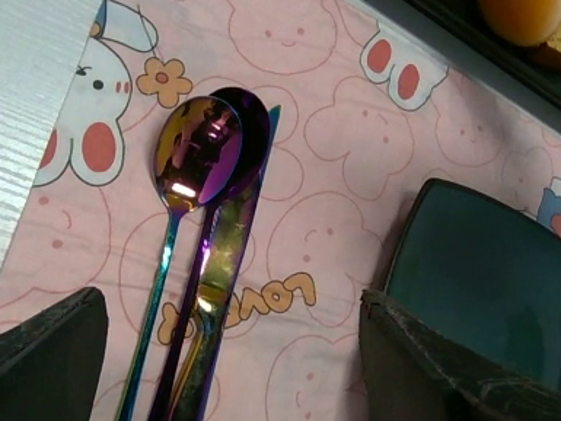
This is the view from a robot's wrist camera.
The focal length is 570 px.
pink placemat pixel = (x=306, y=248)
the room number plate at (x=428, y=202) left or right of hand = no room number plate in this image
